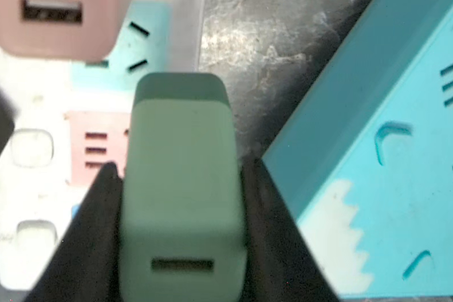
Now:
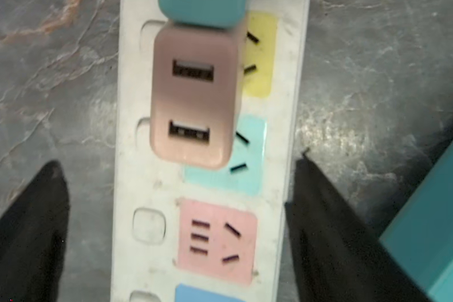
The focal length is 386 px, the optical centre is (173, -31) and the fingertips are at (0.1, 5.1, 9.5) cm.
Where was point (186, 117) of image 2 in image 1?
out of view
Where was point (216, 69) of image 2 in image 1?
out of view
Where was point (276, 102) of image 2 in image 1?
out of view
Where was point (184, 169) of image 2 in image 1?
[68, 76]
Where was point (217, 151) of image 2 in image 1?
[95, 32]
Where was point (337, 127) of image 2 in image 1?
[247, 12]
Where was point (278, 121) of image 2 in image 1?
[183, 5]
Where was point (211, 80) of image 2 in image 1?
out of view
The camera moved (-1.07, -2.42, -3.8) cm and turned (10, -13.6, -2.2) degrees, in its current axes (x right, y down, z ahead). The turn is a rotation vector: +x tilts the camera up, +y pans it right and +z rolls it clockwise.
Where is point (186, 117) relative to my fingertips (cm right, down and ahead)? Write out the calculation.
Match in image 1: out of view, so can't triangulate
Depth ≈ 11.7 cm
Right of the camera ≈ 0.4 cm
Down from the camera ≈ 4.2 cm
Offset = (right, down, depth) − fingertips = (0.4, 4.2, 11.7) − (0.1, 5.1, 9.5) = (0.3, -0.9, 2.2) cm
Between the fingers? no
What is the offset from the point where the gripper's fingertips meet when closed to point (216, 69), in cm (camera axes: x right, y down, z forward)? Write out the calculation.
Match in image 1: out of view, so can't triangulate
Depth ≈ 11.4 cm
Right of the camera ≈ 1.3 cm
Down from the camera ≈ 2.7 cm
Offset = (right, down, depth) − fingertips = (1.3, 2.7, 11.4) − (0.1, 5.1, 9.5) = (1.2, -2.4, 1.9) cm
Between the fingers? no
